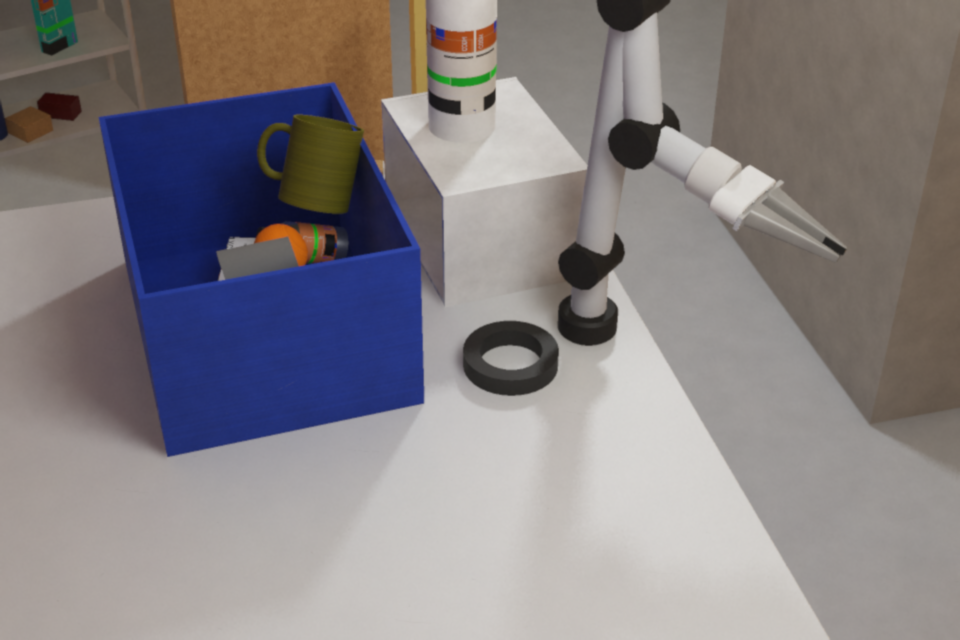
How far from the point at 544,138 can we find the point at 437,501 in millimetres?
535

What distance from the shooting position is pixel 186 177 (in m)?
1.815

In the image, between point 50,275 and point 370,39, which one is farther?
point 370,39

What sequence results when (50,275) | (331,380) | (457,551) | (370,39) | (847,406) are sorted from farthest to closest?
(370,39) → (847,406) → (50,275) → (331,380) → (457,551)

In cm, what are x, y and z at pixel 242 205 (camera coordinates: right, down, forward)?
(-31.7, -15.3, 186.6)

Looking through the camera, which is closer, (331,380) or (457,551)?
(457,551)

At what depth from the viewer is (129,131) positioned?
1752mm

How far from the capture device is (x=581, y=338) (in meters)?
1.717

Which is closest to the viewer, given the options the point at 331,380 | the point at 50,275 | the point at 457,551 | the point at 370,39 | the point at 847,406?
the point at 457,551

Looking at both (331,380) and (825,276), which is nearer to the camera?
(331,380)

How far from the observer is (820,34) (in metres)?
2.686

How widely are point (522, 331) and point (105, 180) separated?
2.032 metres

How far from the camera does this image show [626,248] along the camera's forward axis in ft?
10.581

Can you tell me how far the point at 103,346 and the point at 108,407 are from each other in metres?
0.119

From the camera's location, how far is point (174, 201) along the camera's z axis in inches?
72.04

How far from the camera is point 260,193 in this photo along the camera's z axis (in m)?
1.863

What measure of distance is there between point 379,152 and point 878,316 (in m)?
1.310

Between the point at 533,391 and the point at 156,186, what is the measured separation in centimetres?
56.7

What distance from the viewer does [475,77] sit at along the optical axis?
174.1 centimetres

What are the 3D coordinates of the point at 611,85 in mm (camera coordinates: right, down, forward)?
(142, -254, 1513)

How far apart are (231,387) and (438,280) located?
1.260ft

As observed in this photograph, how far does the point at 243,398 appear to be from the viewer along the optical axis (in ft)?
5.089

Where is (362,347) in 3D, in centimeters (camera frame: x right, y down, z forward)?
(-13.1, 3.1, 156.2)
